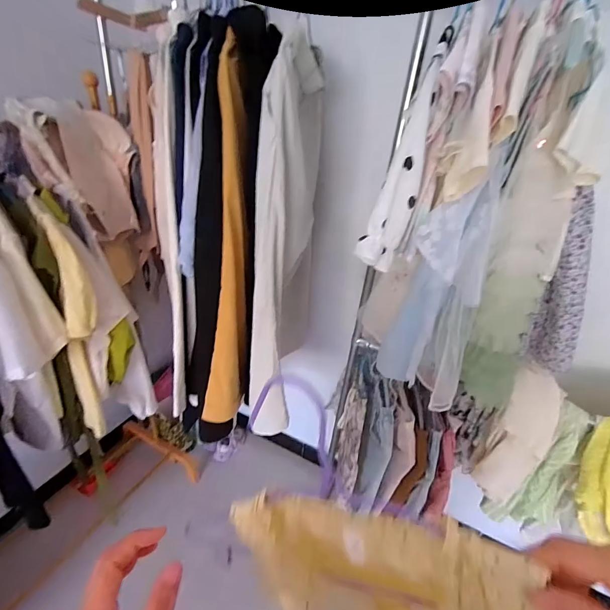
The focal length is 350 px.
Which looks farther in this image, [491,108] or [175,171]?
[175,171]

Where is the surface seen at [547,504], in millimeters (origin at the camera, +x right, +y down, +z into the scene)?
(635, 523, 914)

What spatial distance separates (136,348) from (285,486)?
3.385 ft

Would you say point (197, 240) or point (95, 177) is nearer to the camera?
point (197, 240)

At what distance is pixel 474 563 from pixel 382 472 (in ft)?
2.52

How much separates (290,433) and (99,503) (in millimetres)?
788

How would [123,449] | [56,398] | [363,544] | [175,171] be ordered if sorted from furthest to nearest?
[123,449] → [56,398] → [175,171] → [363,544]

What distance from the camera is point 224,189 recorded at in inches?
27.60

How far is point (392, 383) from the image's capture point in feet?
3.13

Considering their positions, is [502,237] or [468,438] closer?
[502,237]

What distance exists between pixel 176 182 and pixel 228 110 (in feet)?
0.61

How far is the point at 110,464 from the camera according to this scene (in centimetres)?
148.7

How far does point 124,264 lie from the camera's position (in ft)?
3.29

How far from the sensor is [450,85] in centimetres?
46.5

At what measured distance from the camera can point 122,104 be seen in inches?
37.39

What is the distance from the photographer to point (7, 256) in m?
0.67

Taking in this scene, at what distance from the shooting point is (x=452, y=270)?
0.60m

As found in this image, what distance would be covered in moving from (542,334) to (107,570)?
73.2 cm

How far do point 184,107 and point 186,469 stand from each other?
1.39 m

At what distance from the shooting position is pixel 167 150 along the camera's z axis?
0.72 meters

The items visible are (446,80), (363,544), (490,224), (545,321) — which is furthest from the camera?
(545,321)

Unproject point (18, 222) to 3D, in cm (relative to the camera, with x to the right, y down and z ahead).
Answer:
(-57.8, -16.7, 70.5)

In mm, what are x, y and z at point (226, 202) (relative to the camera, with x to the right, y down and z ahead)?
(-160, -209, 710)
